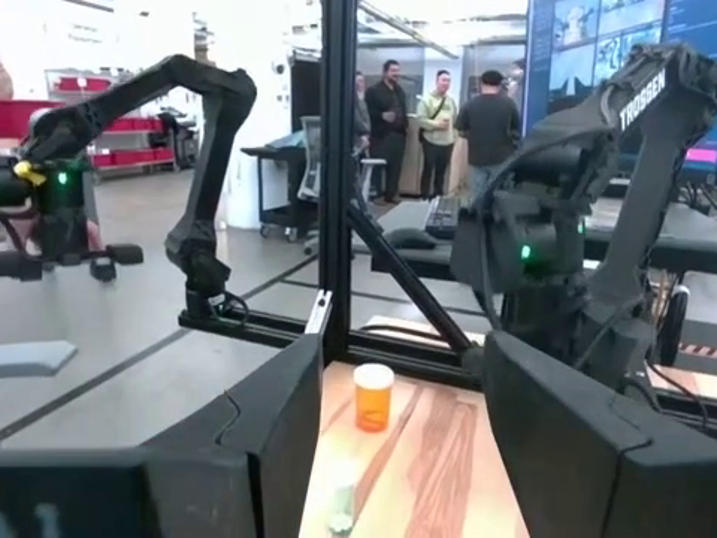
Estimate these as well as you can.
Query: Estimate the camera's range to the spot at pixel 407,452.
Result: It's 20.6 in away.
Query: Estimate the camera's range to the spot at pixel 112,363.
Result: It's 88.5 in away.
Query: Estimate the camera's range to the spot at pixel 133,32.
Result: It's 204.5 in away.
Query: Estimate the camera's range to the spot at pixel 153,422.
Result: It's 73.1 in away.
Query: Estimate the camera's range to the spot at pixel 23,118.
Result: It's 101.0 in away.
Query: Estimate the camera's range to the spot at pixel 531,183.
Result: It's 16.3 in away.
